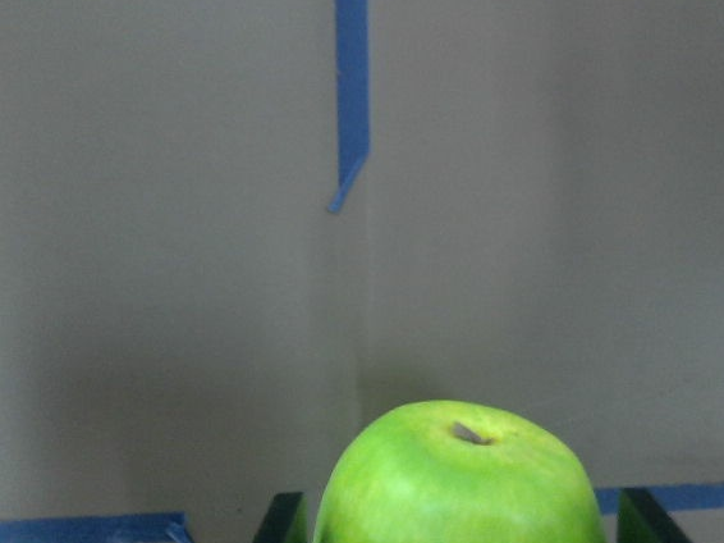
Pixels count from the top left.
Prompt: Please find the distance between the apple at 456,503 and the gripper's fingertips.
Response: 14 mm

